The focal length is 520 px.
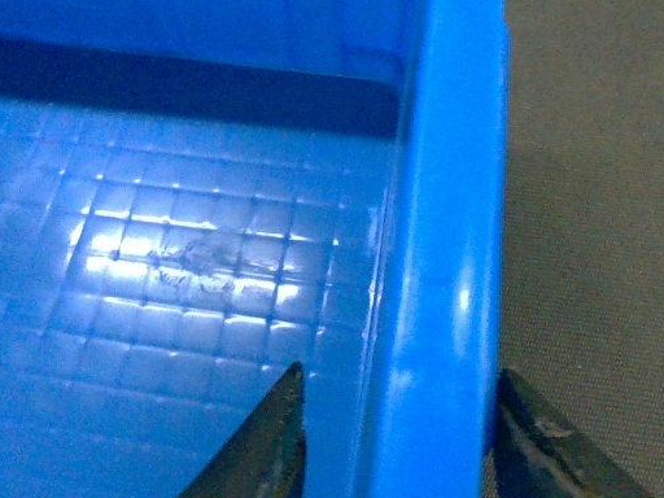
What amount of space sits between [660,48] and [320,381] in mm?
297

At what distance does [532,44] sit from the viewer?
32.6 centimetres

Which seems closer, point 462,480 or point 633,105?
point 462,480

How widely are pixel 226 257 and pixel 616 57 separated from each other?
0.268 metres

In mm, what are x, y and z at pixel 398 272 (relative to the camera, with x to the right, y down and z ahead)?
(10, 4, 82)

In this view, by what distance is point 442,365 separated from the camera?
7.7cm

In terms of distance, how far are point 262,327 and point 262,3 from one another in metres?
0.156

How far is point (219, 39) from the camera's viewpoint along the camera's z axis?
283 mm

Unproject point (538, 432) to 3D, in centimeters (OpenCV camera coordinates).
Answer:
(3.1, 2.7, 7.6)

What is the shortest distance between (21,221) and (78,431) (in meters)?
0.113

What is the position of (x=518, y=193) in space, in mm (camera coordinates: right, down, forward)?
(99, -29, 276)

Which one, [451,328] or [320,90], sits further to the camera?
[320,90]

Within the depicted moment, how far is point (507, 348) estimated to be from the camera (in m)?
0.240

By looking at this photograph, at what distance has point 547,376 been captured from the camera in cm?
23.3

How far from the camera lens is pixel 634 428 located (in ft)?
0.728

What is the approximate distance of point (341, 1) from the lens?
0.795 feet

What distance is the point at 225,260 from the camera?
251mm

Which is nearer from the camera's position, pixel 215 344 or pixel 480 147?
pixel 480 147

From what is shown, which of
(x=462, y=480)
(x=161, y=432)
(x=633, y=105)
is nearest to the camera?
(x=462, y=480)

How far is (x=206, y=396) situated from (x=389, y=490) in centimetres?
16.7

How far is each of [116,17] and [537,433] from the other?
11.70 inches

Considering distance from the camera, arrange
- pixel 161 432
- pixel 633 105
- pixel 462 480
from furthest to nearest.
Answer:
pixel 633 105 → pixel 161 432 → pixel 462 480

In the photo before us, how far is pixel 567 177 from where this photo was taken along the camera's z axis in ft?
0.919
